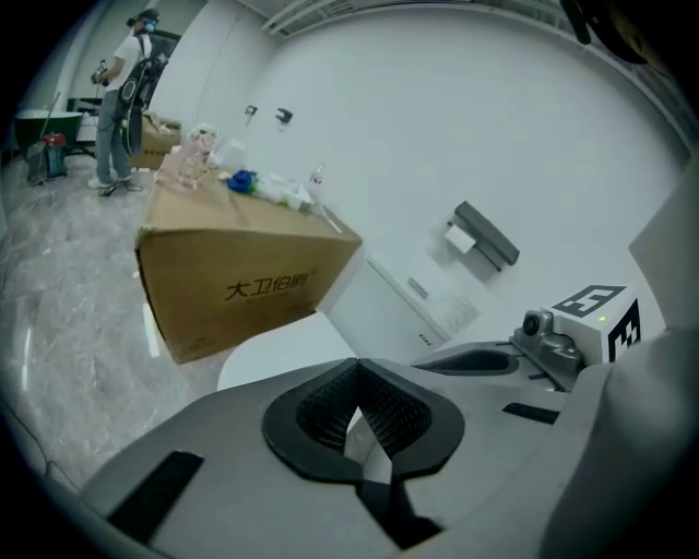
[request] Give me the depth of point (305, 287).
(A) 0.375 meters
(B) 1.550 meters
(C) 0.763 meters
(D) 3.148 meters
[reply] C
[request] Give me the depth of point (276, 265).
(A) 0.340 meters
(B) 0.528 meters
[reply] B
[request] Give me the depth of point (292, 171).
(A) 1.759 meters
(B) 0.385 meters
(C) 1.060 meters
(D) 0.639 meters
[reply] C
